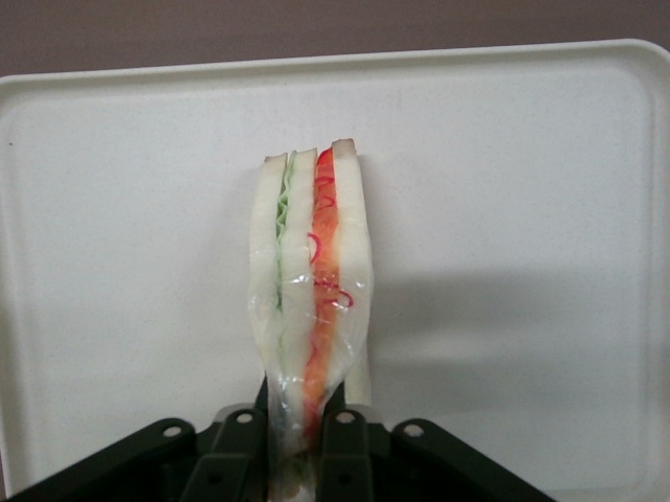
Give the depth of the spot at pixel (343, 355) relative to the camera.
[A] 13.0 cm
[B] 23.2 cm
A
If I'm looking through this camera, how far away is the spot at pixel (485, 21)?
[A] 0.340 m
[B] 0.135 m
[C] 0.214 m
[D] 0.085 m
C
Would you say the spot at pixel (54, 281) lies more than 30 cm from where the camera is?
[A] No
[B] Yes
A
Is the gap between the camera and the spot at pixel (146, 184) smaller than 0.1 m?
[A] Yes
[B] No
B
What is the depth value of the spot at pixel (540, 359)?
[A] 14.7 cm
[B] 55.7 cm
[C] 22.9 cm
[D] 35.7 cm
C
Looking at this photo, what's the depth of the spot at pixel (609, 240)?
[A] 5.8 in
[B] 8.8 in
B
